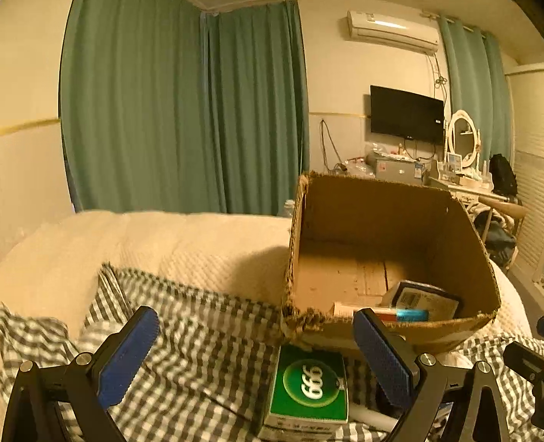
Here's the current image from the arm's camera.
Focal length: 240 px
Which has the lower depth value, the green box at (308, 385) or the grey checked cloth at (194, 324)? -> green box
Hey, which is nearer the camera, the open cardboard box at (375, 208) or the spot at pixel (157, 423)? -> spot at pixel (157, 423)
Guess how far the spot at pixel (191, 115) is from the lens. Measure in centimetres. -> 180.2
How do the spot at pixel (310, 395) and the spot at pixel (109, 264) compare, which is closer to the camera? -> spot at pixel (310, 395)
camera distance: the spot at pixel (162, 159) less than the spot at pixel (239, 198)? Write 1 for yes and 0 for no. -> 1
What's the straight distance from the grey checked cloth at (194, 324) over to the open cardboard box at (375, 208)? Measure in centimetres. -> 33.4
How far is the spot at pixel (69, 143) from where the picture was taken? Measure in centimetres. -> 72.1
